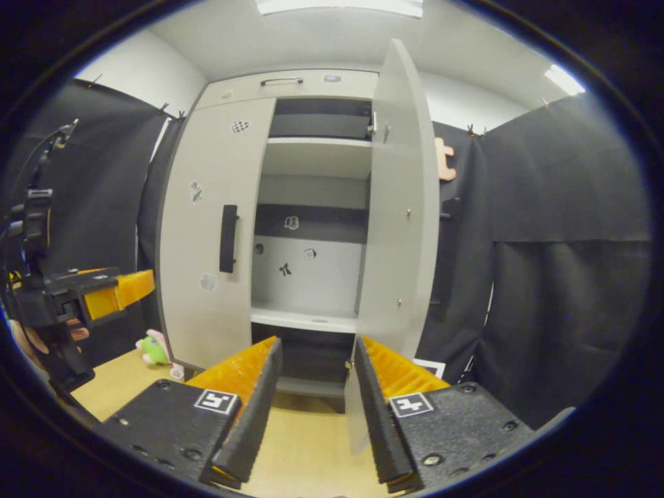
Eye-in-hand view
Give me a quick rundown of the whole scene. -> A tall, pale cabinet stands in a space lined with black curtains, with its right door open and the shelves inside visible. A two-jaw gripper with orange pads points at it from the bottom of the frame, and another orange-fingered gripper is at the left. A small green and pink toy sits on the light wood-coloured surface near the cabinet's lower left.
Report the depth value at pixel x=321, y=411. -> 469 millimeters
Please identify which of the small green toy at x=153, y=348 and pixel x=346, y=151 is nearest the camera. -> Pixel x=346, y=151
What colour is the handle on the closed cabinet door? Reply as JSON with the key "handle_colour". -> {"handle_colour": "black"}
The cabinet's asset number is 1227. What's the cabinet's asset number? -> Asset number 1227
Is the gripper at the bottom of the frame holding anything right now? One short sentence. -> No, its jaws are open and there's nothing between them.
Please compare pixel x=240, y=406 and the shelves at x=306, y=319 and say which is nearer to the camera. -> Pixel x=240, y=406
